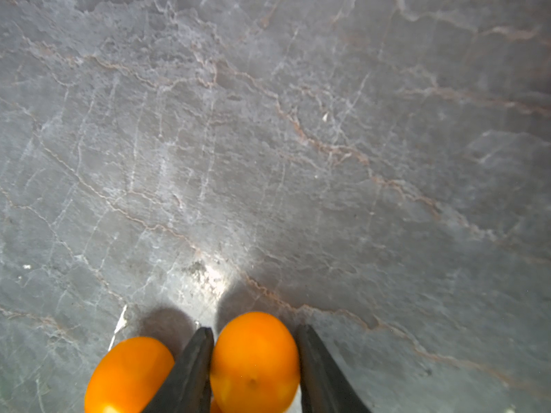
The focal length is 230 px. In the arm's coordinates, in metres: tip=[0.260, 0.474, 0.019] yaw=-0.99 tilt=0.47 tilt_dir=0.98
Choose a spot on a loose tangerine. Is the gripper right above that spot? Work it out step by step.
Loose tangerine: at (255, 365)
Going straight down, the gripper lands at: (256, 338)
Error right in the picture ≈ 0.004 m
Error up in the picture ≈ 0.004 m
Picture right, in the arm's axes = (cos(yaw), sin(yaw)) = (cos(-0.99), sin(-0.99)) = (0.549, -0.836)
Picture up, in the arm's axes = (-sin(yaw), cos(yaw)) = (0.836, 0.549)
Move = error right × picture right + error up × picture up = 0.004 × (0.549, -0.836) + 0.004 × (0.836, 0.549) = (0.006, -0.001) m
Goal = tip + move = (0.260, 0.474) + (0.006, -0.001) = (0.266, 0.473) m
Distance to move = √(0.006² + (-0.001)²) = 0.006 m
Lined up (within 0.02 m)? 0.006 < 0.02, so yes
